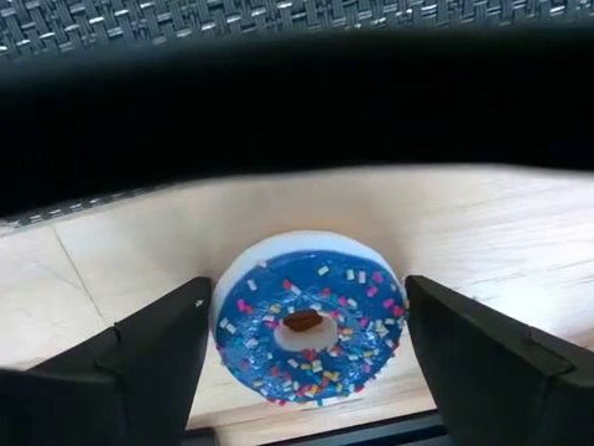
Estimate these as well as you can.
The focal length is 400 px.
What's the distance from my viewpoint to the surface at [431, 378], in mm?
around 94 millimetres
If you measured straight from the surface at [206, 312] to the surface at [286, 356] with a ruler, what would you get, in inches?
around 0.9 inches
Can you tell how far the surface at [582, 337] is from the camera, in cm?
around 13.3 centimetres
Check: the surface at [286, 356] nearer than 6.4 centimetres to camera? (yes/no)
no
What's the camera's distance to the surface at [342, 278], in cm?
around 9.3 centimetres
